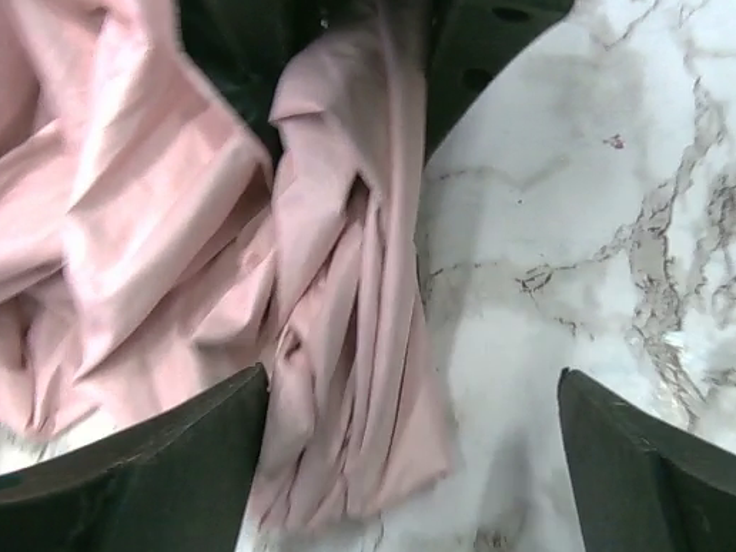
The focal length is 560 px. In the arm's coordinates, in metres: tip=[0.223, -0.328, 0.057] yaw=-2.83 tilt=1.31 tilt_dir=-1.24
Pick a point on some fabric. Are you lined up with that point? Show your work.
Fabric: pixel (149, 264)
Going straight down, the gripper lands at: (417, 399)
Gap right in the picture ≈ -0.065 m
Gap up in the picture ≈ 0.026 m
Picture right, in the arm's axes = (cos(yaw), sin(yaw)) = (cos(-2.83), sin(-2.83)) = (-0.952, -0.307)
Picture up, in the arm's axes = (-sin(yaw), cos(yaw)) = (0.307, -0.952)
Move = gap right × picture right + gap up × picture up = -0.065 × (-0.952, -0.307) + 0.026 × (0.307, -0.952) = (0.070, -0.005) m
Goal = tip + move = (0.223, -0.328) + (0.070, -0.005) = (0.293, -0.333) m
Length of the move = √(0.070² + (-0.005)²) = 0.070 m
Lined up (within 0.02 m)? 0.070 ≥ 0.02, so no
